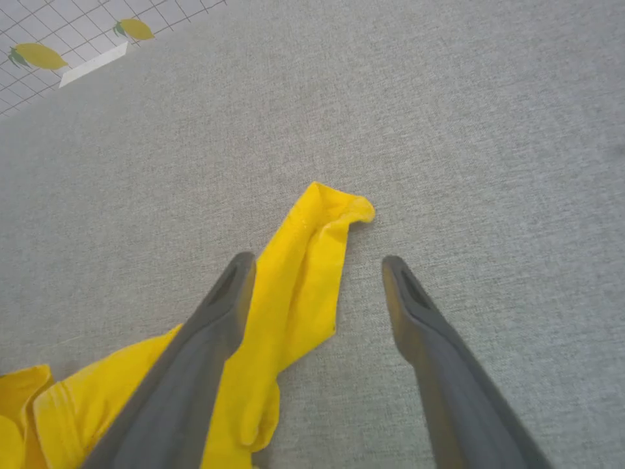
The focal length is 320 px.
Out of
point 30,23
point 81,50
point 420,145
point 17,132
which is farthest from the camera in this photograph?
point 81,50

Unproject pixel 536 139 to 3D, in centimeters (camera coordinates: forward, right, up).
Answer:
(15.6, 11.0, 4.7)

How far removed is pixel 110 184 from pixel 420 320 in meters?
0.230

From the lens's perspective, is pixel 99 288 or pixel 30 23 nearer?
pixel 99 288

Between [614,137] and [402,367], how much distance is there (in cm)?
14.6

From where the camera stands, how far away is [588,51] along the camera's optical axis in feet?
0.543

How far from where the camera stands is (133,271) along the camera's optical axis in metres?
0.190

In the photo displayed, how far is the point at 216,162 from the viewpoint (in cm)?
20.3

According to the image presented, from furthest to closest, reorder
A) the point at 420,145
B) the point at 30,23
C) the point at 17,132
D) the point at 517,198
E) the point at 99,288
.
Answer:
the point at 30,23
the point at 17,132
the point at 99,288
the point at 420,145
the point at 517,198

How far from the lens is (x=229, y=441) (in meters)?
0.131

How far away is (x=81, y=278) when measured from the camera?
20.1 cm

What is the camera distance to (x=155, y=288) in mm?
182

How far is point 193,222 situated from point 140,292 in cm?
5.0

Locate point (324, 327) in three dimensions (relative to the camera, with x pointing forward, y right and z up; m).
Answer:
(0.149, 0.006, -0.043)

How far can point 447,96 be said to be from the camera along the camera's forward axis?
0.176 m

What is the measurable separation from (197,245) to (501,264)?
15.6cm

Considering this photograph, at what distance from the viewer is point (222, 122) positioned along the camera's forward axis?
216 millimetres

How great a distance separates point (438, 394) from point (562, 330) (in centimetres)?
9.7

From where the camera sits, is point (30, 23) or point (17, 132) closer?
point (17, 132)

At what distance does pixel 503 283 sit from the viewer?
0.456ft

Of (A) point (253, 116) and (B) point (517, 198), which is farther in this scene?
(A) point (253, 116)

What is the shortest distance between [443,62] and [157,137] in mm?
196

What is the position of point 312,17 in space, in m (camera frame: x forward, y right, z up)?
(0.235, 0.000, 0.161)
